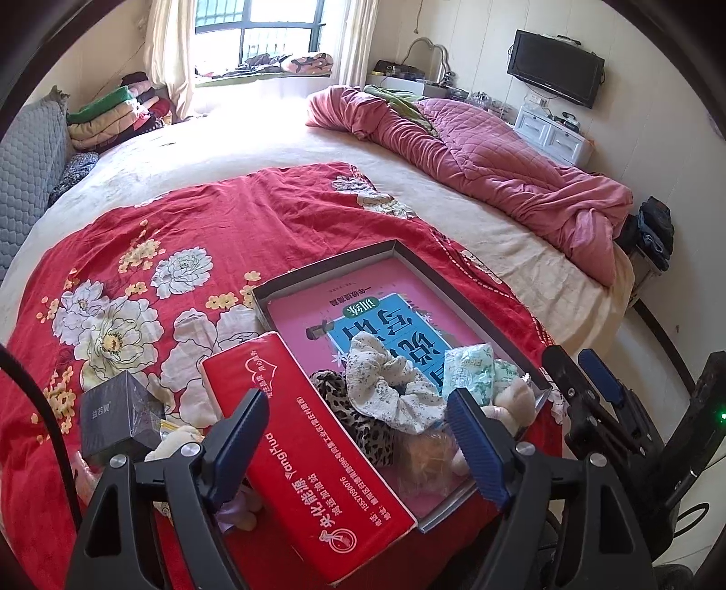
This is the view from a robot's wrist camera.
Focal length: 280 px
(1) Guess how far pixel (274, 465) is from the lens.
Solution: around 5.8 inches
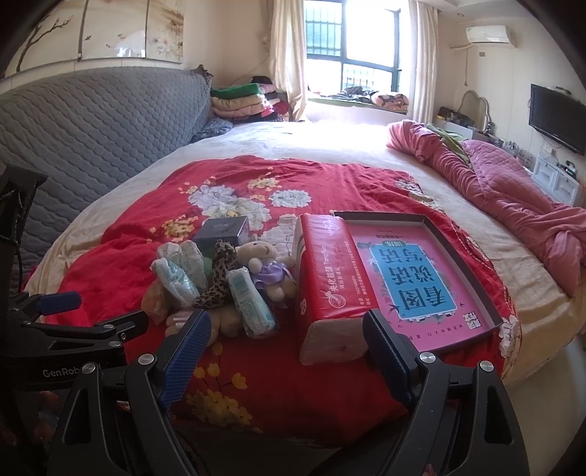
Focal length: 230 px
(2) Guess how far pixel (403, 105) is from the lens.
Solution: around 92.3 inches
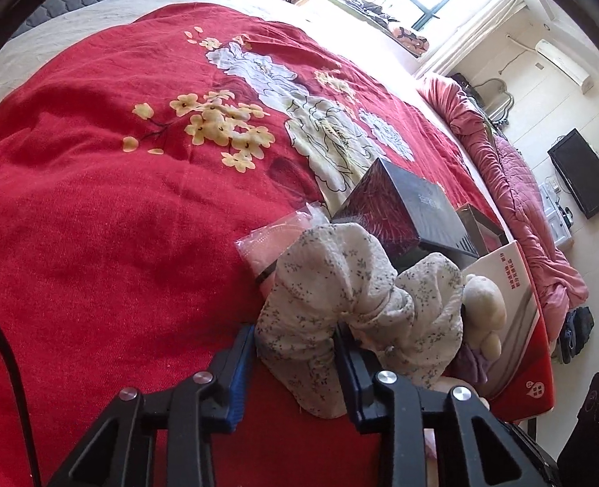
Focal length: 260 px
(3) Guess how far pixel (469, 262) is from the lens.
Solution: around 6.0 inches
